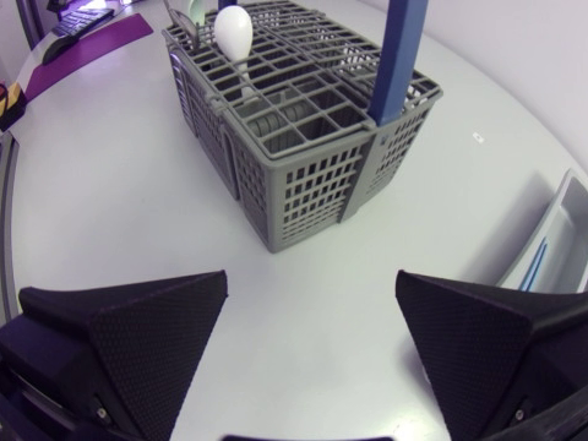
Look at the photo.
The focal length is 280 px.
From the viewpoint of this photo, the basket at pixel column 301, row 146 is 12.8 cm away.
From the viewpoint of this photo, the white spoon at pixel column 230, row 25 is 14.8 cm away.
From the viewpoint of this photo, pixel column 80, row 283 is 19.9 cm away.
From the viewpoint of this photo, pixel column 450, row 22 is 44.6 cm away.
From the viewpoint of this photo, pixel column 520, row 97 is 41.2 cm away.
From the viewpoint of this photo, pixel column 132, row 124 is 29.8 cm away.
